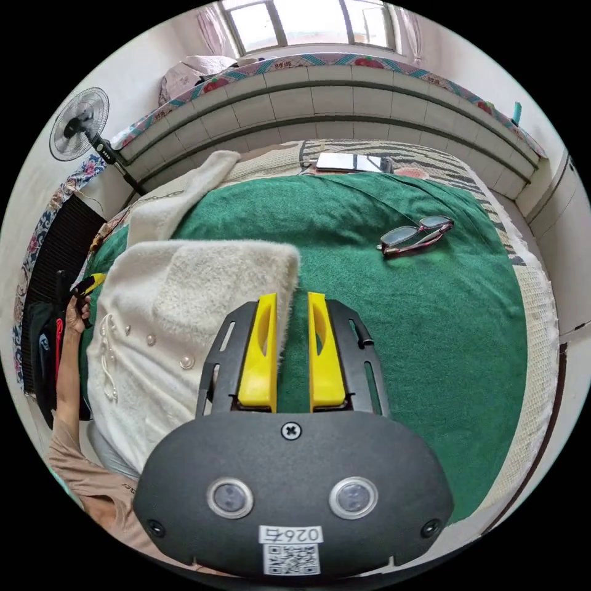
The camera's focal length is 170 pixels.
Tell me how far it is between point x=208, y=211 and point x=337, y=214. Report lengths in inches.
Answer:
approximately 10.8 in
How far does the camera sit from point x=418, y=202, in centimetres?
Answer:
approximately 24.2 cm
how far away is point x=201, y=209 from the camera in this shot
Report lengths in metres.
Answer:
approximately 0.331 m
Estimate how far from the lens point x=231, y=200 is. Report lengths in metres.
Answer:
approximately 0.321 m
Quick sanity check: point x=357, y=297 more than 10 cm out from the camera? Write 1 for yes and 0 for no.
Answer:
1
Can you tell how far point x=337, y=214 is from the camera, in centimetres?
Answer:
approximately 26.2 cm
